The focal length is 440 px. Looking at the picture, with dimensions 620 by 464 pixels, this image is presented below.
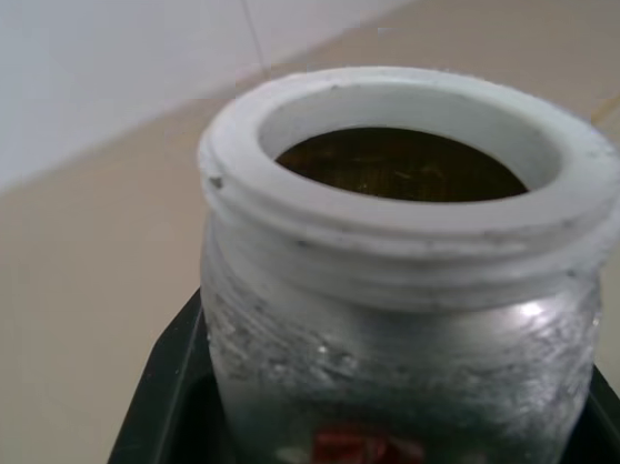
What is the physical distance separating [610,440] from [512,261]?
28 mm

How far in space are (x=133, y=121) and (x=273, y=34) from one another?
22.0 centimetres

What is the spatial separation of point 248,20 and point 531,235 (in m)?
0.575

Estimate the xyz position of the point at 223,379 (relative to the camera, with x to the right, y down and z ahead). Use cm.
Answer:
(-1.2, 2.1, 6.3)

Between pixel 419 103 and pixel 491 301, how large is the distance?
3.2cm

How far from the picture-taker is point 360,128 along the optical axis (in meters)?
0.069

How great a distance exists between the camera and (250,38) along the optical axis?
22.44 inches

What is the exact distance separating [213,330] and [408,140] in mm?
42

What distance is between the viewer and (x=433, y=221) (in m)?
0.066

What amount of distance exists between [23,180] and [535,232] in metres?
0.523

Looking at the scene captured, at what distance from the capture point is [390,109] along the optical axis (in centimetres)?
6.8

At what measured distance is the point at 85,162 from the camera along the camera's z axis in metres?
0.465

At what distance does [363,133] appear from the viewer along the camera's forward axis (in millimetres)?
69

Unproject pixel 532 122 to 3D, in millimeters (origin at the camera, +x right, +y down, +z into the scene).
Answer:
(33, -16, 64)

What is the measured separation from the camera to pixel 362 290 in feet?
0.214

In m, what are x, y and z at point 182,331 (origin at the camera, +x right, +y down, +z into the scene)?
(-0.020, 0.016, 0.070)

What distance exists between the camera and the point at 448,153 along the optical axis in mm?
68

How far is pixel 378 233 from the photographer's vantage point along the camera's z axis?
2.55 inches
